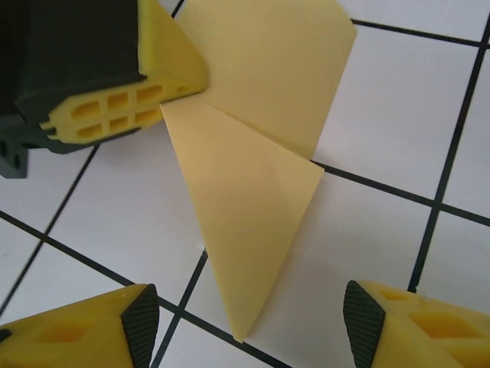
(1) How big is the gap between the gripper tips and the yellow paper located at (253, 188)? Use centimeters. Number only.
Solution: 5.2
